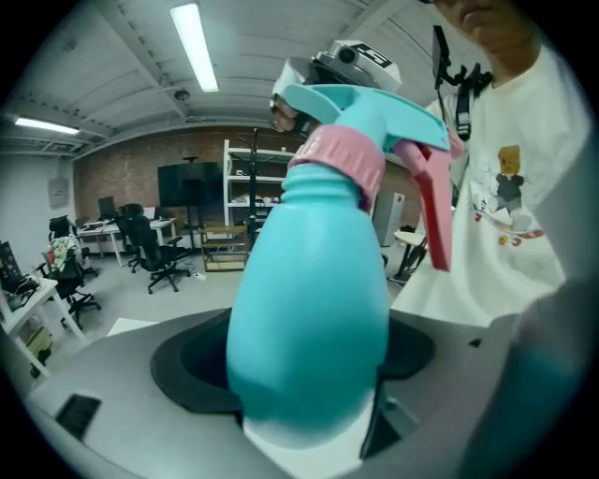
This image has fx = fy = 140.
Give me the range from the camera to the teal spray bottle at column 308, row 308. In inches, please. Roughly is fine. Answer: roughly 2 inches
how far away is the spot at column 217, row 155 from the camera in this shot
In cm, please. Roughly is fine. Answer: roughly 231 centimeters
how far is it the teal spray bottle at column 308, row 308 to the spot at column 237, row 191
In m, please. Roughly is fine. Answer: roughly 3.01 meters
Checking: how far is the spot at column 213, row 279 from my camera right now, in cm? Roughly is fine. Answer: roughly 188 centimeters
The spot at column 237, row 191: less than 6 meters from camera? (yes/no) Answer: yes
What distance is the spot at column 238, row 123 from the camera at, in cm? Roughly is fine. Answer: roughly 215 centimeters
